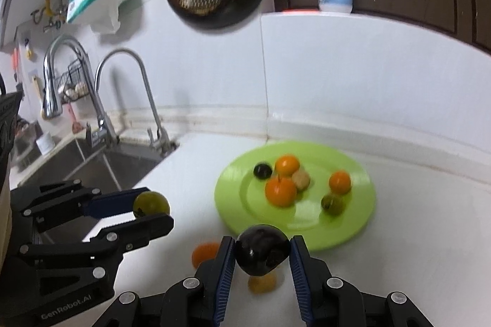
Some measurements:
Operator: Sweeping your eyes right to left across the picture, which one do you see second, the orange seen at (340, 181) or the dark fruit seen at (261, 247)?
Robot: the dark fruit
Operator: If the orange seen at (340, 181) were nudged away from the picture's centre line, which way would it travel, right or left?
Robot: right
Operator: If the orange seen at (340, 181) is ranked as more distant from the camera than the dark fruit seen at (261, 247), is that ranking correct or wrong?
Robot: correct
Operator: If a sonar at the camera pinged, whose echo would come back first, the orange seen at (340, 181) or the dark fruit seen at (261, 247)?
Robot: the dark fruit
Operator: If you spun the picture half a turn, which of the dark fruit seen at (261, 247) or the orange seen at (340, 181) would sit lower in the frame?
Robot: the orange
